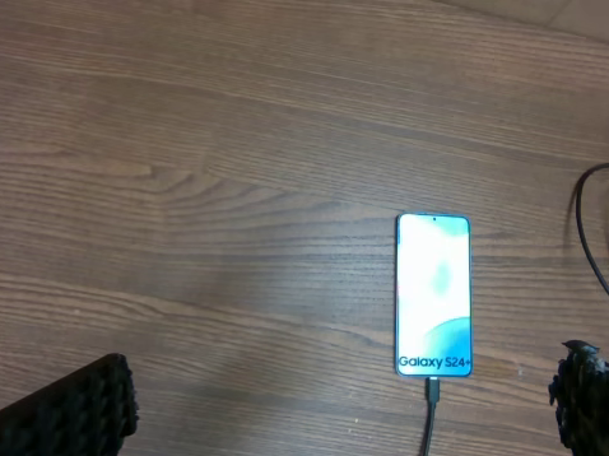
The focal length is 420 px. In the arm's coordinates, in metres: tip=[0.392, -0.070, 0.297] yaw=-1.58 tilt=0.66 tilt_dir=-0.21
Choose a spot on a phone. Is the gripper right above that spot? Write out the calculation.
Phone: at (435, 324)
Spot straight below the gripper: (282, 325)
Gap right in the image ≈ 0.145 m
Gap up in the image ≈ 0.001 m
Image right, in the arm's axes = (cos(yaw), sin(yaw)) = (cos(-1.58), sin(-1.58)) = (-0.009, -1.000)
Image up, in the arm's axes = (-sin(yaw), cos(yaw)) = (1.000, -0.009)
Move = gap right × image right + gap up × image up = 0.145 × (-0.009, -1.000) + 0.001 × (1.000, -0.009) = (0.000, -0.145) m
Goal = tip + move = (0.392, -0.070) + (0.000, -0.145) = (0.392, -0.215) m
Distance to move = √(0.000² + (-0.145)²) = 0.145 m
Lined up (within 0.02 m)? 0.145 ≥ 0.02, so no
